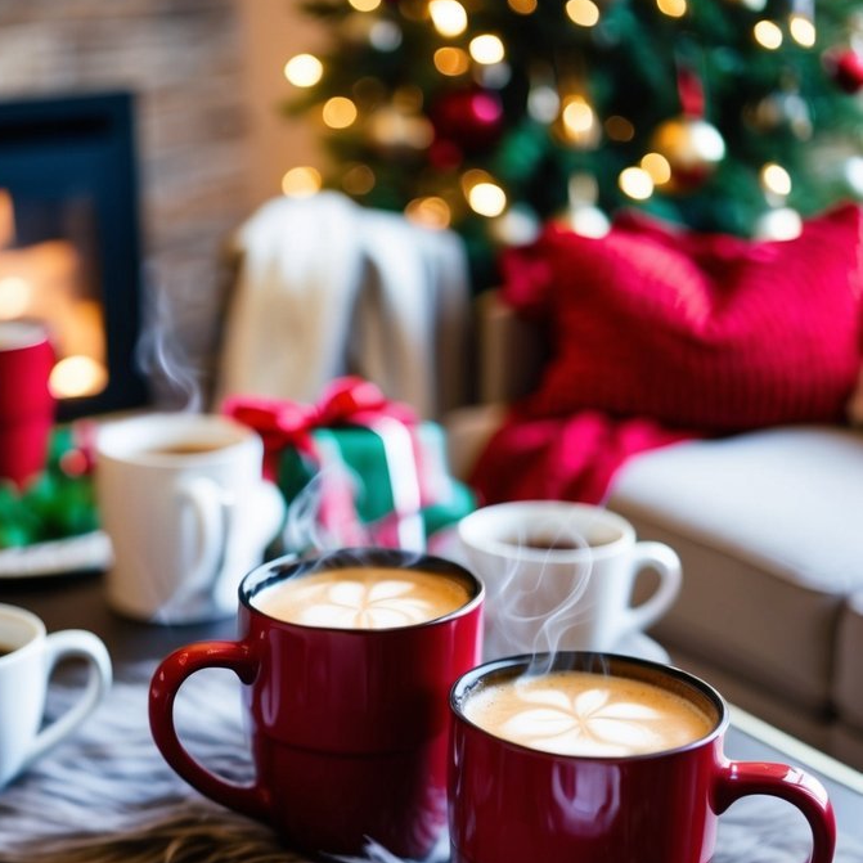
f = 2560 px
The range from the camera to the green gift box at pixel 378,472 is 1.66 meters.
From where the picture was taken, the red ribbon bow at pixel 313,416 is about 1.69 meters away.
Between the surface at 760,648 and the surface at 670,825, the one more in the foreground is the surface at 670,825.
